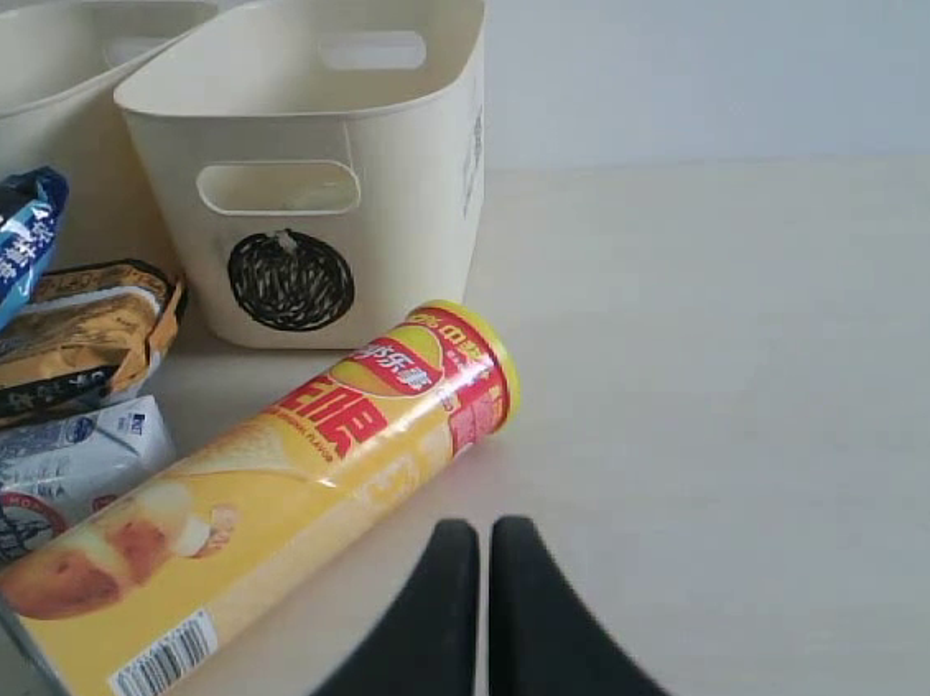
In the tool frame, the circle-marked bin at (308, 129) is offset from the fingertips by 79 millimeters to the left, 40 millimeters up and 284 millimeters forward.
